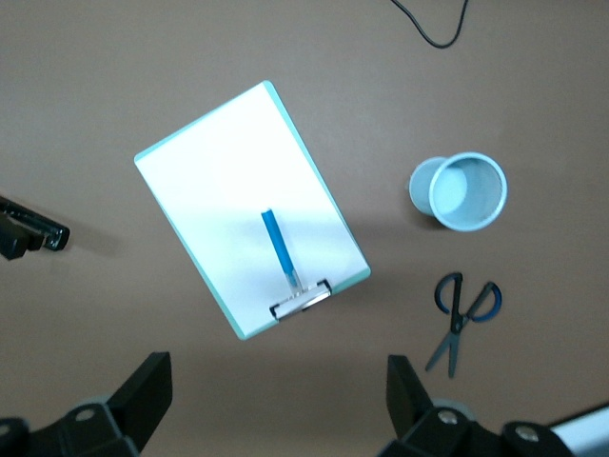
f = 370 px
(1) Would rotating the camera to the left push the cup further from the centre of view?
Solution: yes
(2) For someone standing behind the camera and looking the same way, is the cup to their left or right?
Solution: right
